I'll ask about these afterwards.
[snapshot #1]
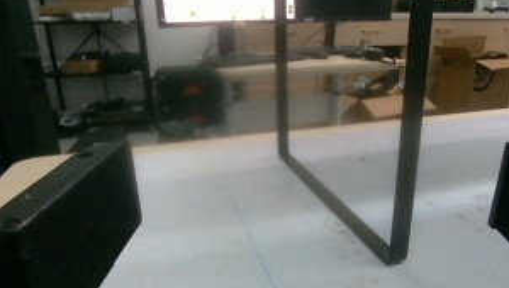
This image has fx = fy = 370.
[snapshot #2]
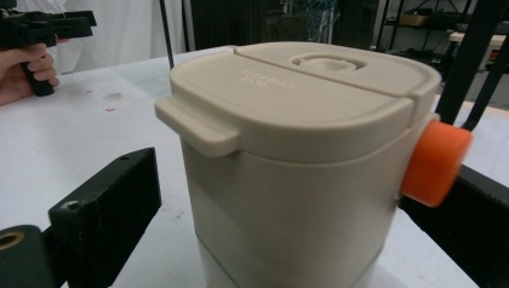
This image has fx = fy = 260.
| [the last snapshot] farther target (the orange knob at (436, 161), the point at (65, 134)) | the point at (65, 134) |
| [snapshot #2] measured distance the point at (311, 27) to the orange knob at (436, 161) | 244 centimeters |
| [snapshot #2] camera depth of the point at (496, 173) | 24 centimeters |
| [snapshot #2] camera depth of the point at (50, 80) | 39 centimeters |
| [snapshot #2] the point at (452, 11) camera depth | 249 centimeters |
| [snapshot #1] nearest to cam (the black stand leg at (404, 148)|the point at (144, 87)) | the black stand leg at (404, 148) |
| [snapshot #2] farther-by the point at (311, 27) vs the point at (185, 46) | 32 centimeters |
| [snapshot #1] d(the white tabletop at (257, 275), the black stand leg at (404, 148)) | 11 centimeters |
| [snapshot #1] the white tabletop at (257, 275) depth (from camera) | 21 centimeters |
